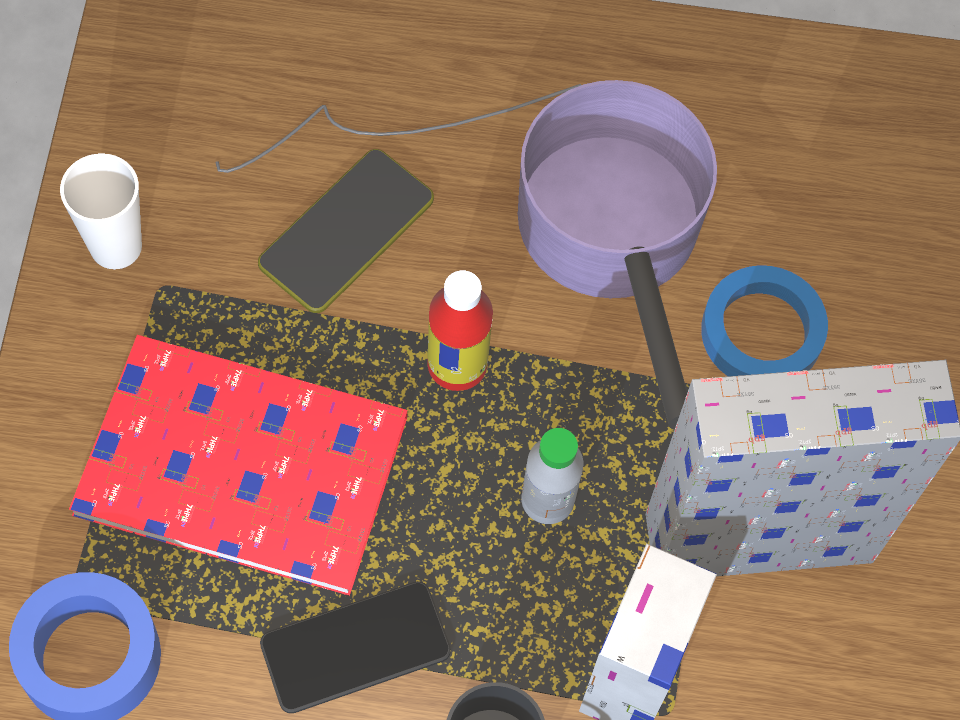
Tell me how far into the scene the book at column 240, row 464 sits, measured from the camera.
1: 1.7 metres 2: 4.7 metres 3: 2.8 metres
1
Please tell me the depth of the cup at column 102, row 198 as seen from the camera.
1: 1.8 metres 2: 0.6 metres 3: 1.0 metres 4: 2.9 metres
1
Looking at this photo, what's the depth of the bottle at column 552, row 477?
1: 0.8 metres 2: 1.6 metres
2
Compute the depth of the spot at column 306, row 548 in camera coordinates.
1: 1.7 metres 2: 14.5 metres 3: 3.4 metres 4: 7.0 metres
1
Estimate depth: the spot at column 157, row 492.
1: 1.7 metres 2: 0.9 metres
1
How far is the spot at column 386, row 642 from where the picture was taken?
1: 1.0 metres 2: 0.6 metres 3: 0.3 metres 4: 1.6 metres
4
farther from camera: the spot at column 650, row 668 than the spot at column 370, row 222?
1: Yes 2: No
2
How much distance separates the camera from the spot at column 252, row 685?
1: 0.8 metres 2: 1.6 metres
2
